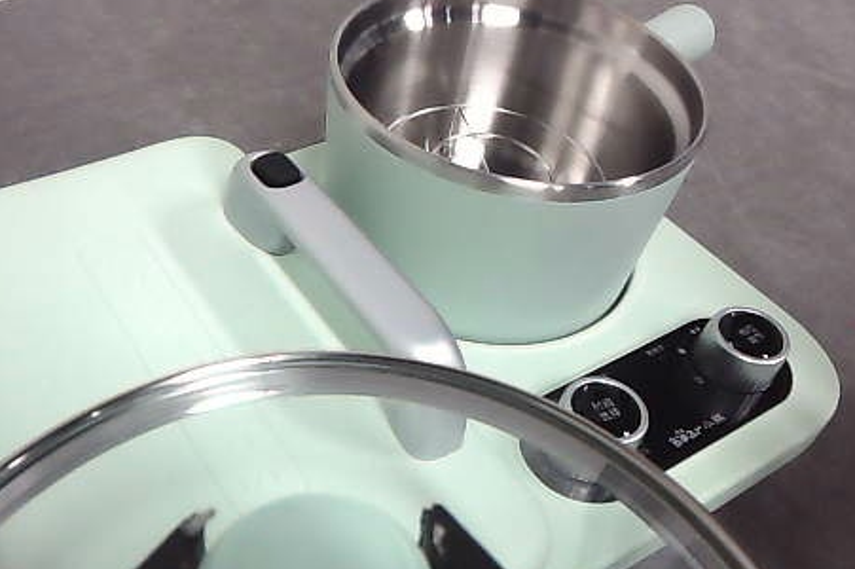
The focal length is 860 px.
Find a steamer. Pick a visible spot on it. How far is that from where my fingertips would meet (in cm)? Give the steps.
Where the fingertips would meet: pixel (320, 542), depth ≈ 12.3 cm
Steamer: pixel (454, 260), depth ≈ 34.3 cm
Forward = object depth − fingertip depth = 34.3 − 12.3 = 22.0 cm
Right of the fingertips ≈ 5.5 cm
Down from the fingertips ≈ -5.9 cm
Distance = √(forward² + right² + down²) = √(22.0² + 5.5² + (-5.9)²) = 23.4 cm
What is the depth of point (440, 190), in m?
0.323
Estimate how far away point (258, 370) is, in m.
0.189
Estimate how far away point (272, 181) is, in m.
0.332
